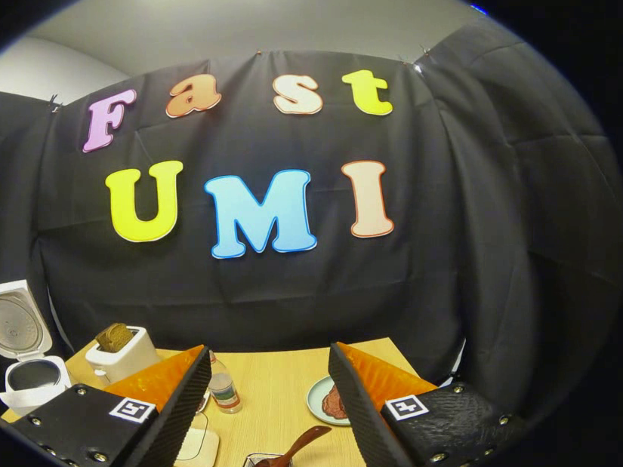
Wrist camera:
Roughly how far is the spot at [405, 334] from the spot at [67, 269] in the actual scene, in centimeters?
Roughly 135.4 centimeters.
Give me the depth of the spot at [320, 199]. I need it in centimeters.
Roughly 79.5 centimeters.
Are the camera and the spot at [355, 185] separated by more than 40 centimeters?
Yep.
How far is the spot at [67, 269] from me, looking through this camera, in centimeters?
Roughly 58.7 centimeters.
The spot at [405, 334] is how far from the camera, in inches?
Roughly 31.3 inches.
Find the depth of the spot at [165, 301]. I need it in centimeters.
Roughly 70.2 centimeters.
